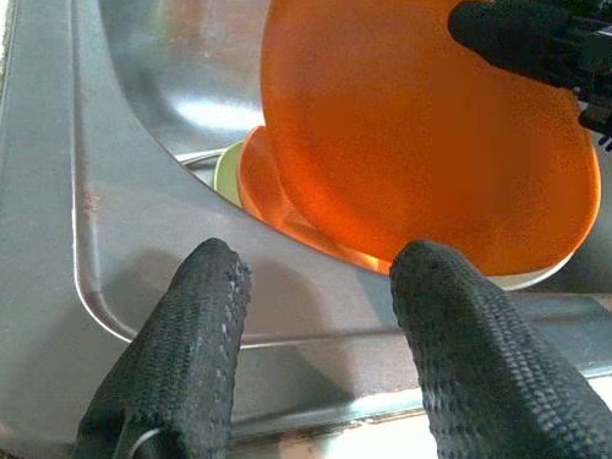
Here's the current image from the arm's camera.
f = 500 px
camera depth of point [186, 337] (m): 0.068
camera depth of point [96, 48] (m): 0.183
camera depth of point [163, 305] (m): 0.077
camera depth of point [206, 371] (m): 0.066
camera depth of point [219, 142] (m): 0.469
